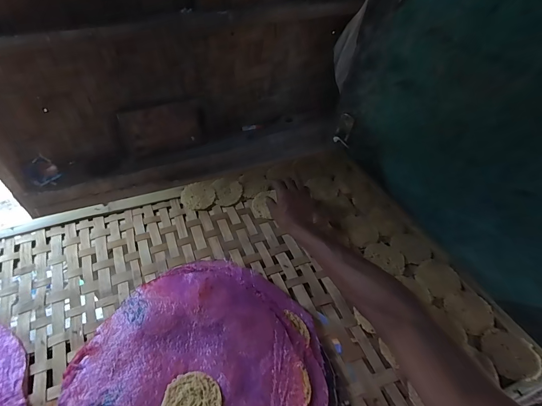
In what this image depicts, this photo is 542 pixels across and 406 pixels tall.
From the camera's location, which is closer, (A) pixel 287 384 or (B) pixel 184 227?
(A) pixel 287 384

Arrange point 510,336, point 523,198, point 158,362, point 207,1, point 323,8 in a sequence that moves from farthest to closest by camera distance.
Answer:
point 323,8 → point 207,1 → point 523,198 → point 510,336 → point 158,362

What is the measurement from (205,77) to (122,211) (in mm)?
484

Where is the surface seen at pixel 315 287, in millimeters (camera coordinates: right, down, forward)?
(84, 163, 601)

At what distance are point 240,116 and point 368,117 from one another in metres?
0.446

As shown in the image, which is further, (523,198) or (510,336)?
(523,198)

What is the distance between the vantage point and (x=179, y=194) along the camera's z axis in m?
0.712

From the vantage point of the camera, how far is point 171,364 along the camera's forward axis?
1.433ft

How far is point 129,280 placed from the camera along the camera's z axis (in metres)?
0.566

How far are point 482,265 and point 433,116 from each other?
1.125ft

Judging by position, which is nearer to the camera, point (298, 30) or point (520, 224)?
point (520, 224)

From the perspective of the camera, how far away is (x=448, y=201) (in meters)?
0.715

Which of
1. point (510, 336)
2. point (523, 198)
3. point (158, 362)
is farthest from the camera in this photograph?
point (523, 198)

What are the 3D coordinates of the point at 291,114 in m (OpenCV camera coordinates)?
(0.071, -0.327, 1.134)

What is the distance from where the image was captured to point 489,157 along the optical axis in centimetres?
62.2

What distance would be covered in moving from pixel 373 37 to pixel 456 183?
35.6 centimetres

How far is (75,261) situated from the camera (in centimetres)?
57.8

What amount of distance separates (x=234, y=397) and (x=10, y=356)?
14.74 inches

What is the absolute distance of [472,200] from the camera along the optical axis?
0.674m

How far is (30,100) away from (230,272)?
70.3 cm

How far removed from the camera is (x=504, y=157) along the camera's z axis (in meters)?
0.605

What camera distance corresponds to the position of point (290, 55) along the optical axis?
0.982m

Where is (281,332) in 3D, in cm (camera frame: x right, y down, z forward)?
(1.4, 20.8, 49.2)
